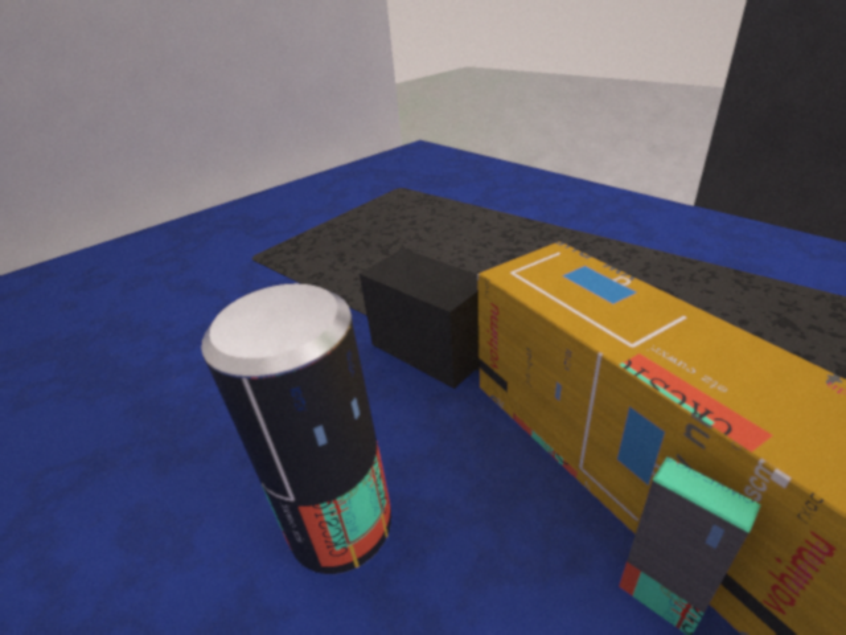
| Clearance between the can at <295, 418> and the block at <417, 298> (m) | 0.088 |
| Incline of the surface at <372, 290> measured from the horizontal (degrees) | 90 |
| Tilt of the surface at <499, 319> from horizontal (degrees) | 90 |
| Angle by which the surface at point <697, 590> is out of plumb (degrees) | 0 |
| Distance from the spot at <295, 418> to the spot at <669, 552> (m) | 0.148 |
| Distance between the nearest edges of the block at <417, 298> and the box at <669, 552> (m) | 0.143 |
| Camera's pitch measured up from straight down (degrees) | 55 |
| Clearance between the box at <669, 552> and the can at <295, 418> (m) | 0.108 |
